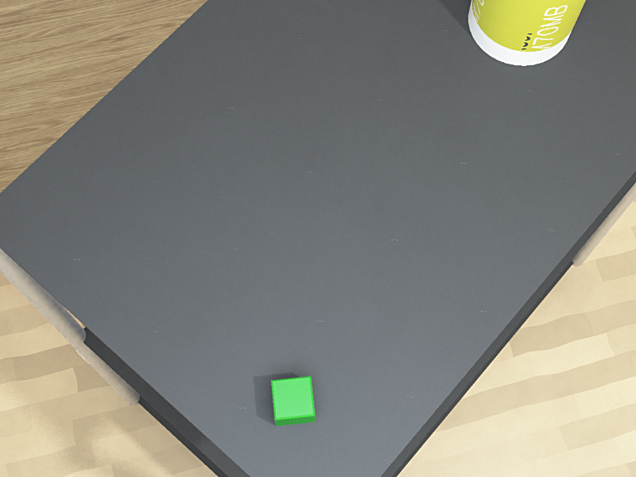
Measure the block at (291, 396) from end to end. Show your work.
Physical span ≈ 2.3 cm
Opposite edges: (290, 379), (295, 424)
Span in the image = √((295 - 290)² + (424 - 379)²) = 45 px
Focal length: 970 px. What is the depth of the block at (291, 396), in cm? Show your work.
Distance from the camera = focal length × physical span / span in the image = 970 × 2.3 / 45 = 49.6 cm
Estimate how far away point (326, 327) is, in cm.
51.1
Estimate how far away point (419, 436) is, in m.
0.74
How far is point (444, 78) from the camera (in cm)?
56.3
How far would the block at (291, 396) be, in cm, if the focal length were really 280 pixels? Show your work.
Distance from the camera = focal length × physical span / span in the image = 280 × 2.3 / 45 = 14.3 cm
